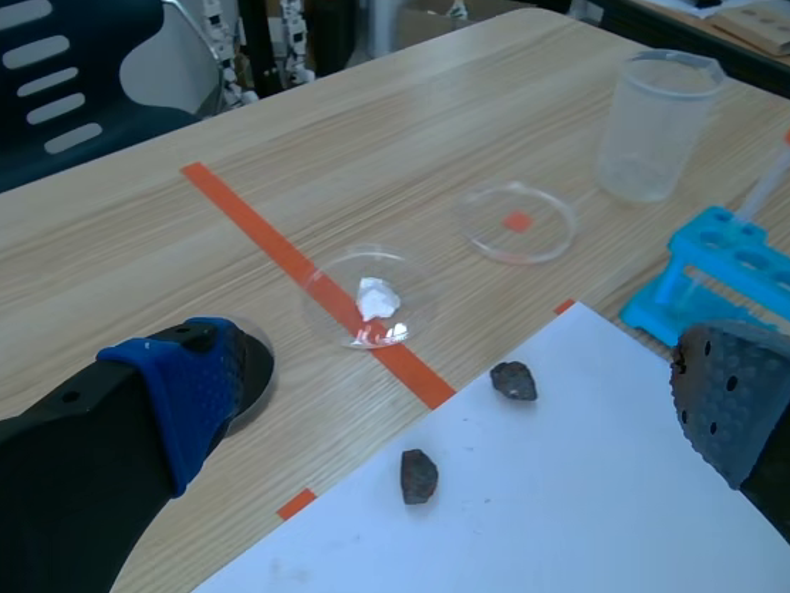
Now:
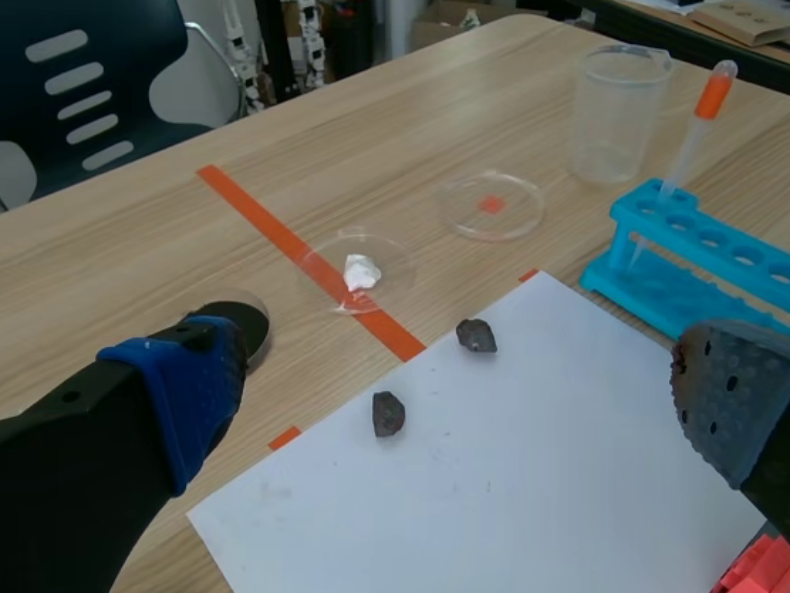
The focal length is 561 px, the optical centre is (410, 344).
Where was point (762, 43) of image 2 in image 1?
[786, 53]
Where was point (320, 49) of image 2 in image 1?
[302, 31]
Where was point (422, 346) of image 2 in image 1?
[451, 390]
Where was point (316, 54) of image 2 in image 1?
[297, 37]
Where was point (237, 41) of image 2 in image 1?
[214, 19]
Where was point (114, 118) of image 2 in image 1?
[80, 98]
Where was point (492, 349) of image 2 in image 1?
[532, 396]
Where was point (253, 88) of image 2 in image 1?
[230, 70]
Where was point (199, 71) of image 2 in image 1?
[173, 49]
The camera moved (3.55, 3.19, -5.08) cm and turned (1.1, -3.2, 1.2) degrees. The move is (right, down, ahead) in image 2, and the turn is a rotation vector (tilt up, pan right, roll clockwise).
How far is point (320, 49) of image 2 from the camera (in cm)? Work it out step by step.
Same point in image 1: (302, 31)
Lens distortion: small
With the camera's turn undone = (302, 31) rotated by (-1.1, 3.2, -1.2) degrees = (329, 50)
Shift in x = 329 - 320 = 9 px, too small to triangulate
Depth ≈ 214.1 cm
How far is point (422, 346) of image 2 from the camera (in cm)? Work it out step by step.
Same point in image 1: (451, 390)
Lens distortion: small
With the camera's turn undone = (451, 390) rotated by (-1.1, 3.2, -1.2) degrees = (484, 400)
Shift in x = 484 - 422 = 62 px
Pixels from centre = 484 - 410 = 74 px
Depth = (focal length · move right - pixels from centre · move ahead) / shift = (561 · 3.55 - 74 · (-5.08)) / 62 = (1991.55 - (-375.92)) / 62 = 2367.47 / 62 = 38.2 cm
